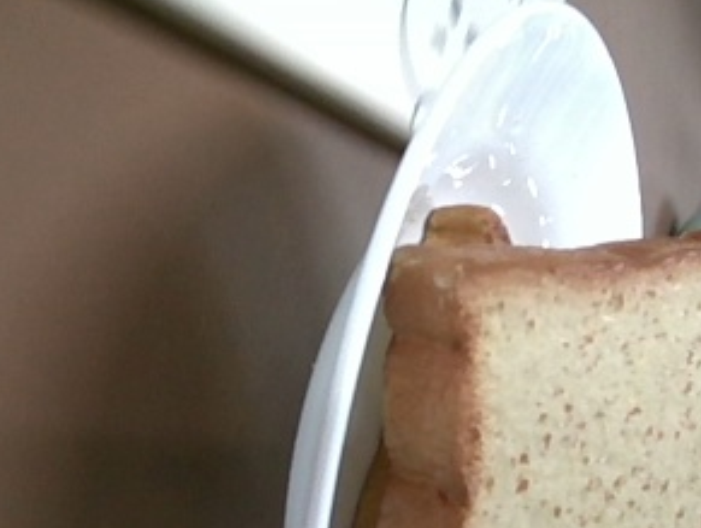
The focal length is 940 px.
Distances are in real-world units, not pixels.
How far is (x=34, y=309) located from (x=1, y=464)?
0.095ft

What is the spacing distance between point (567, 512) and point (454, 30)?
205 millimetres

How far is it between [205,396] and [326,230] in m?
0.07

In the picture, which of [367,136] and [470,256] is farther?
[367,136]

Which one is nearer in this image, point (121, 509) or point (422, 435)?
point (422, 435)

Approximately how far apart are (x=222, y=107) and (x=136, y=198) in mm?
38

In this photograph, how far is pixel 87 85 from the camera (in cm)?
18.6

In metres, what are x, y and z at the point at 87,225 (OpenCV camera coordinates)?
(-0.052, -0.007, 0.188)

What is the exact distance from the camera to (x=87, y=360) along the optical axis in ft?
0.62

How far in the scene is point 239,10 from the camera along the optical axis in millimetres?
225

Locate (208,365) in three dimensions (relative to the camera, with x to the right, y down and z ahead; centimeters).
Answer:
(-3.4, 2.4, 22.4)

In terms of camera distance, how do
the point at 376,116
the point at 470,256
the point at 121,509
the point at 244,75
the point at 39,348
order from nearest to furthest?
the point at 470,256, the point at 39,348, the point at 121,509, the point at 244,75, the point at 376,116

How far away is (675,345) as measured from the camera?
19.4 centimetres

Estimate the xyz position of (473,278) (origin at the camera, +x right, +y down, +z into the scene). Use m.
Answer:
(0.020, 0.002, 0.149)

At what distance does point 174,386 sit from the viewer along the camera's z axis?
0.21m

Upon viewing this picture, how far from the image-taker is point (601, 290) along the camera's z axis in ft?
0.56

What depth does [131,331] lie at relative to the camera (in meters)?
0.20

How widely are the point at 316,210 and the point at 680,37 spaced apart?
58.7cm

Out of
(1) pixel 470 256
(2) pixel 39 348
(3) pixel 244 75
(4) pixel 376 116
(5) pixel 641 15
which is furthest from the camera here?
(5) pixel 641 15

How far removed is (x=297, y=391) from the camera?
0.26 meters

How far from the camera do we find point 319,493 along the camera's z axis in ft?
0.42

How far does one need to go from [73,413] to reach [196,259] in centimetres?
4.9

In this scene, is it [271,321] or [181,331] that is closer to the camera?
[181,331]
